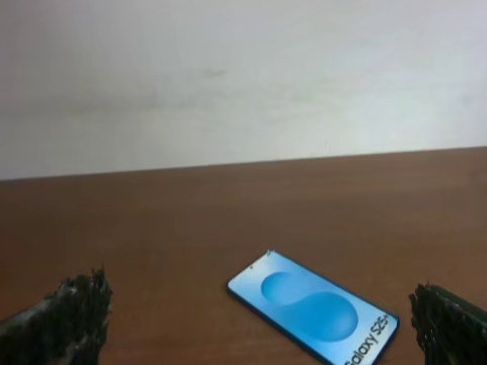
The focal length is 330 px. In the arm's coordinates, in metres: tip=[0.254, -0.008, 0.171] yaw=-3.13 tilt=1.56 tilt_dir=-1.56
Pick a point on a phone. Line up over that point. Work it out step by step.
Phone: at (312, 319)
Where the gripper would land: below the picture
Offset right in the picture: about 0.031 m
Offset up in the picture: about 0.142 m
Picture right, in the arm's axes = (cos(yaw), sin(yaw)) = (cos(-3.13), sin(-3.13)) = (-1.000, -0.012)
Picture up, in the arm's axes = (-sin(yaw), cos(yaw)) = (0.012, -1.000)
Move = offset right * picture right + offset up * picture up = 0.031 * (-1.000, -0.012) + 0.142 * (0.012, -1.000) = (-0.029, -0.142) m
Goal = tip + move = (0.254, -0.008) + (-0.029, -0.142) = (0.225, -0.150) m
Distance to move = sqrt((-0.029)^2 + (-0.142)^2) = 0.145 m
Already lined up (within 0.02 m)? 0.145 >= 0.02, so no
